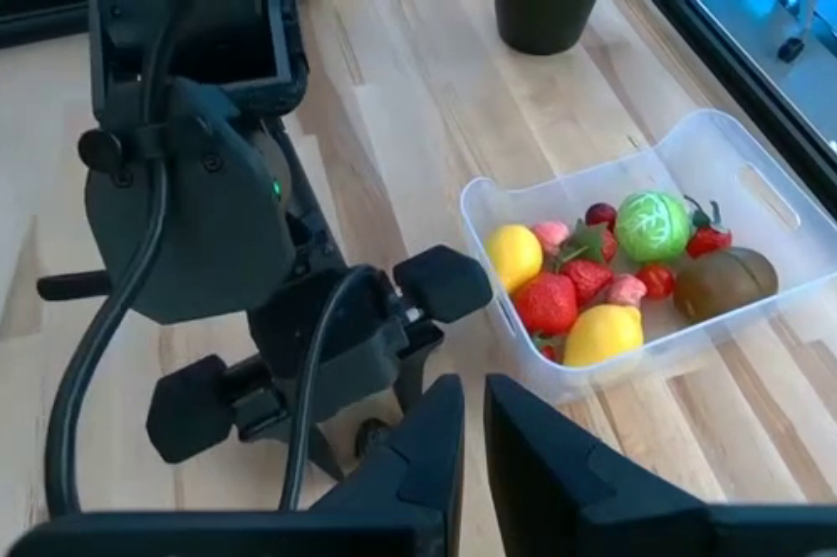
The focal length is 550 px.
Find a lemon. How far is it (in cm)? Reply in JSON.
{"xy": [514, 250], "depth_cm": 35.9}
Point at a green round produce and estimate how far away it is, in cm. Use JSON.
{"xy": [653, 232], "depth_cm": 35.8}
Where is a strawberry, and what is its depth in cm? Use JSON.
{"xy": [544, 299], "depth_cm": 35.1}
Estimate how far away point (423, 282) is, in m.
0.254
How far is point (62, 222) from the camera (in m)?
0.438
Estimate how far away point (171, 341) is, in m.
0.381
